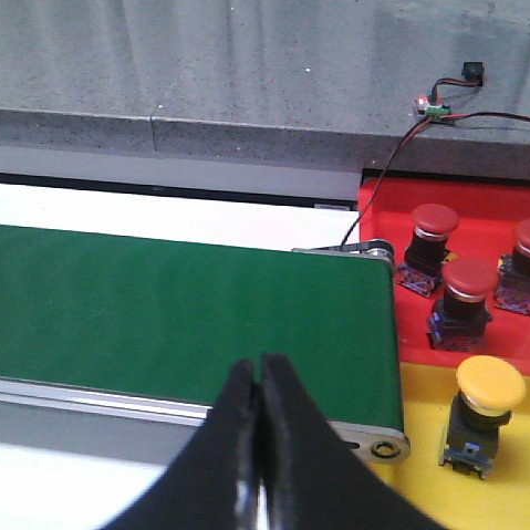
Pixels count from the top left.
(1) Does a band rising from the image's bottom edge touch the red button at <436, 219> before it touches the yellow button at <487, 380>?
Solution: no
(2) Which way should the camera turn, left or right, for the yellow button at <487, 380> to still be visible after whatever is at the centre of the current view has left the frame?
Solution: right
